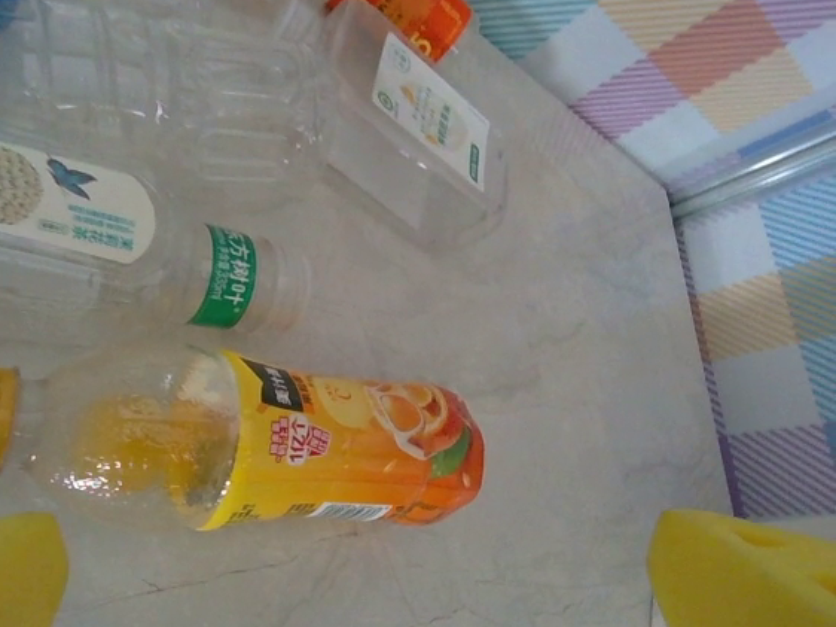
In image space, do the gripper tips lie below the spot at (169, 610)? No.
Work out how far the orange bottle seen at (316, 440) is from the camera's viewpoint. Approx. 20.4 centimeters.
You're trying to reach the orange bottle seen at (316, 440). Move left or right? Left.
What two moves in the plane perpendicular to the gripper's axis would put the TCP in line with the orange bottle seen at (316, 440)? Left 1.3 centimeters, then down 5.4 centimeters.
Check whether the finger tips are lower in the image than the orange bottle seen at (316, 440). Yes.
